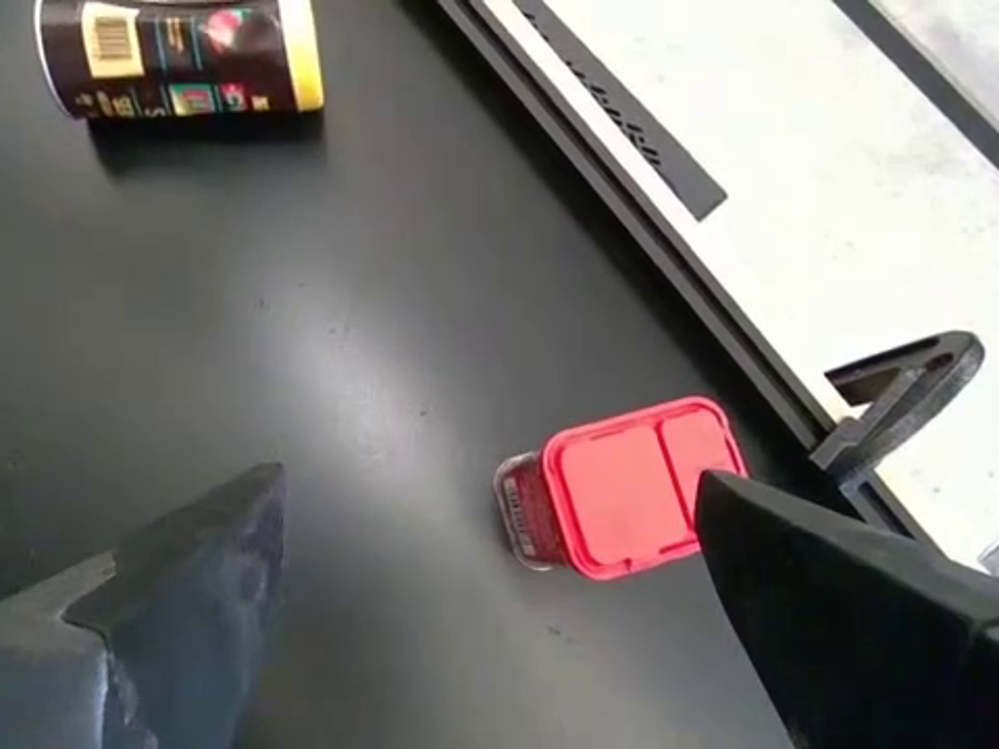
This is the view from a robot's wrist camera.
For the lid, the width is 6.4 centimeters.
By my estimate, the lid is 21.3 centimeters from the camera.
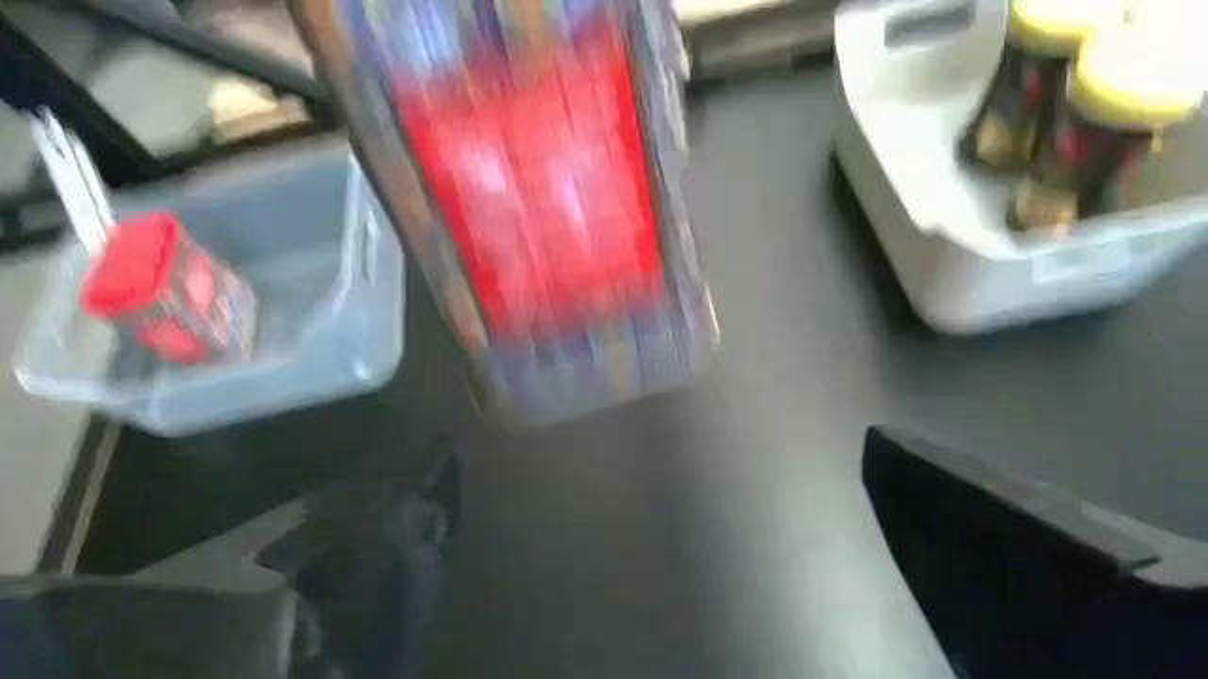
For the red spice container located at (x=161, y=289), the width is 7.0 centimeters.
By my estimate, the red spice container located at (x=161, y=289) is 35.9 centimeters from the camera.
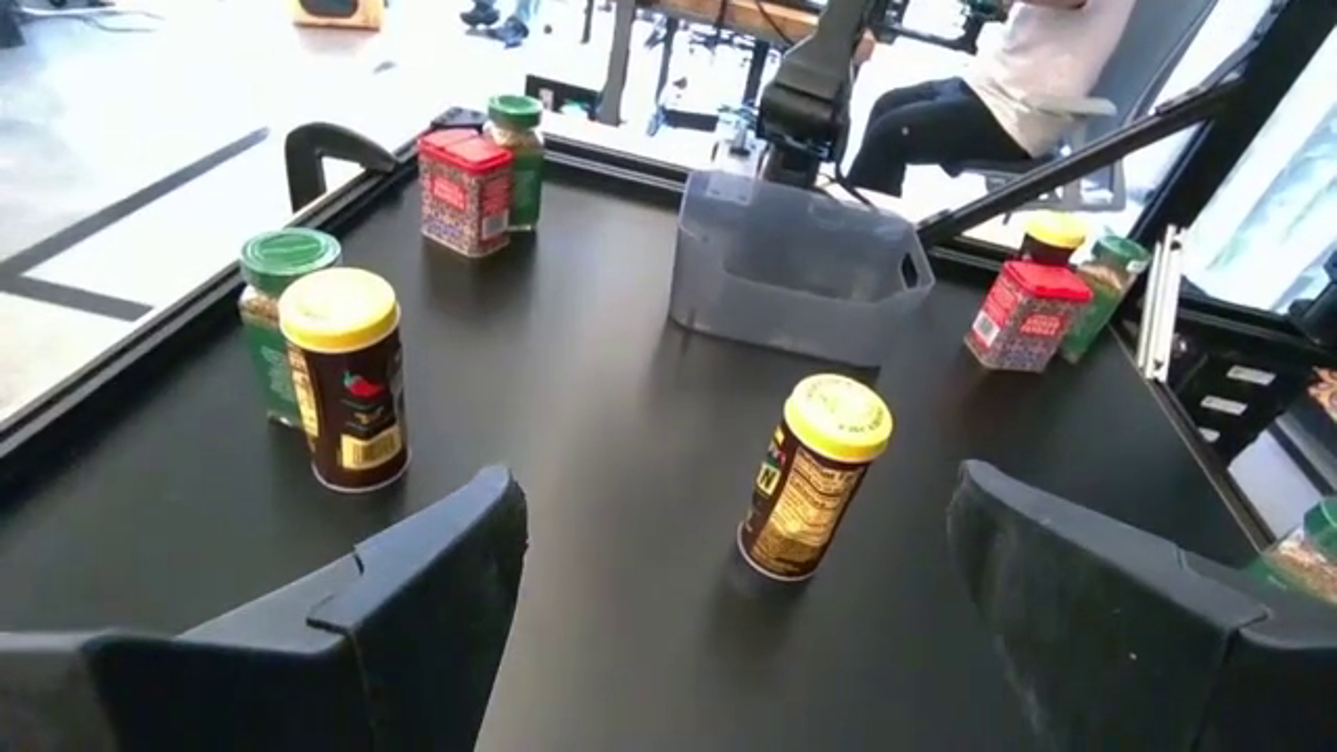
For the red blocky spice container located at (x=1037, y=299), the width is 7.8 centimeters.
By my estimate, the yellow-lidded jar located at (x=832, y=431) is 32.4 centimeters from the camera.
